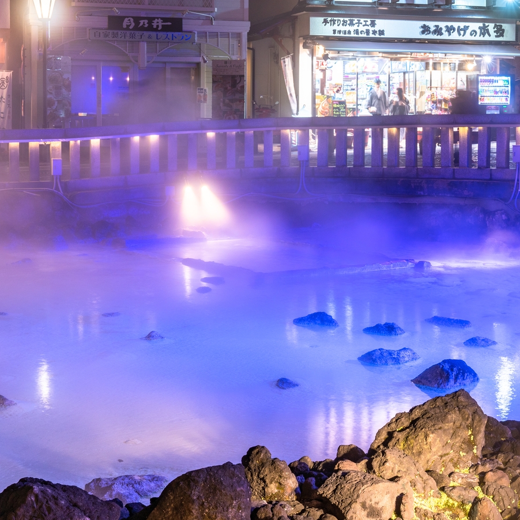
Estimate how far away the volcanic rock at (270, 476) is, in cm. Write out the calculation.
Endpoints: (245, 476), (295, 476)
Physical size ≈ 24.1 cm
Size in pixels = 295 - 245 = 50 px
Focal length ≈ 850 px
Distance from the camera = focal length · physical size / size in pixels = 850 · 24.1 / 50 = 409.7 cm
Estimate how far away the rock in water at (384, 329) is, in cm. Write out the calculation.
Endpoints: (363, 329), (402, 329)
Physical size ≈ 37.5 cm
Size in pixels = 402 - 363 = 39 px
Distance from the camera = focal length · physical size / size in pixels = 850 · 37.5 / 39 = 817.3 cm
